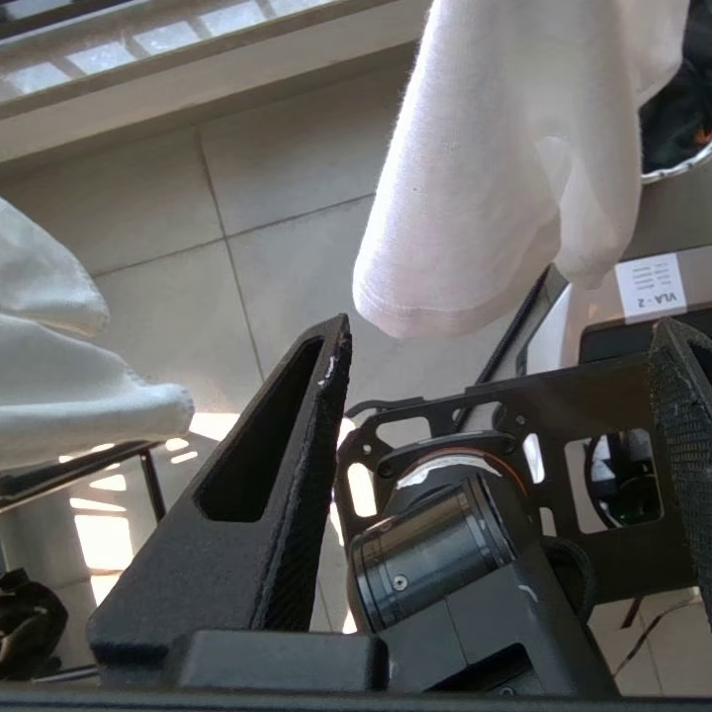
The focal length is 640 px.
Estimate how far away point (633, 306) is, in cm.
103.0
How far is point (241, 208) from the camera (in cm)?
130.1
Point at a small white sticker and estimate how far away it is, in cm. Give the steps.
Pixel: (653, 293)
Endpoints: (620, 293), (682, 281)
Span in the image = √((682 - 620)² + (293 - 281)²) = 63 px
Real span ≈ 10.6 cm
Distance from the camera = focal length × real span / span in the image = 640 × 10.6 / 63 = 107.7 cm
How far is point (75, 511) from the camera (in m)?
1.253
